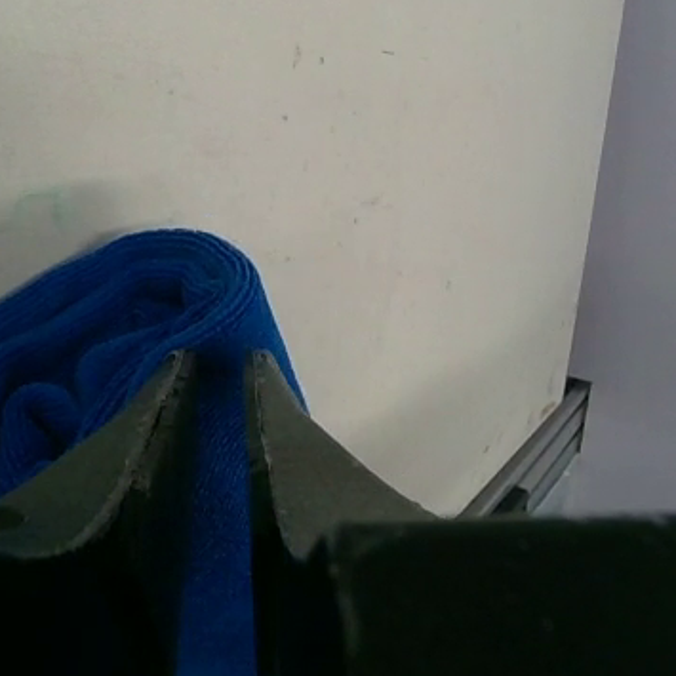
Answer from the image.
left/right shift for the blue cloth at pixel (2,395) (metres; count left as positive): 0.048
